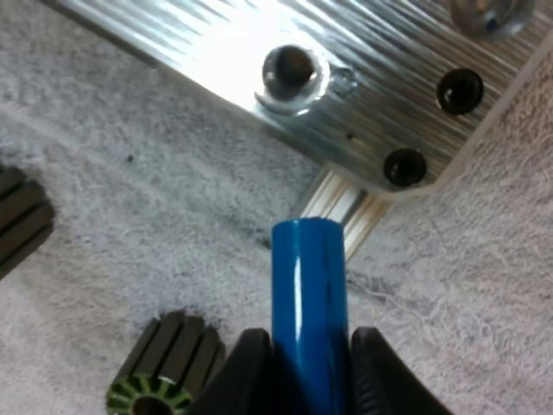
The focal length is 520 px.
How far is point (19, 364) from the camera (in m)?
0.27
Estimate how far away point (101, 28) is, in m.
0.13
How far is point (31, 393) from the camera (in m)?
0.28
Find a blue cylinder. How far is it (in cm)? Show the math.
Pixel: (309, 303)
Endpoints: (272, 319), (346, 315)
Size in pixels = √((346 - 272)² + (319 - 315)²) = 74 px
True size ≈ 1.4 cm
Depth = focal length × true size / size in pixels = 520 × 1.4 / 74 = 9.8 cm
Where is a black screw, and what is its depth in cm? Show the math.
Pixel: (406, 163)
Endpoints: (384, 168), (426, 168)
Size in pixels = 426 - 384 = 42 px
True size ≈ 1.0 cm
Depth = focal length × true size / size in pixels = 520 × 1.0 / 42 = 12.4 cm
